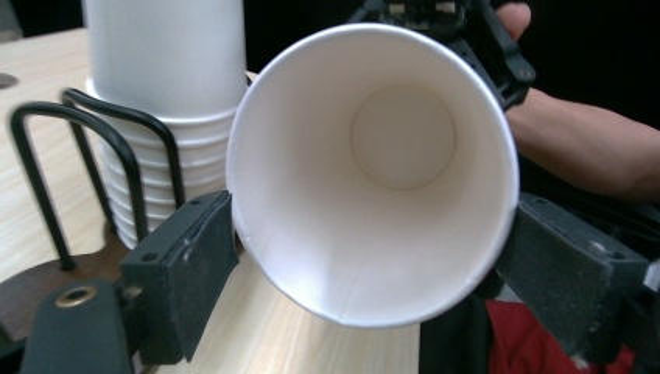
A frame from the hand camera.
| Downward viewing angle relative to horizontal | 37 deg |
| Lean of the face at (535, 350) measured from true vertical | 46 deg |
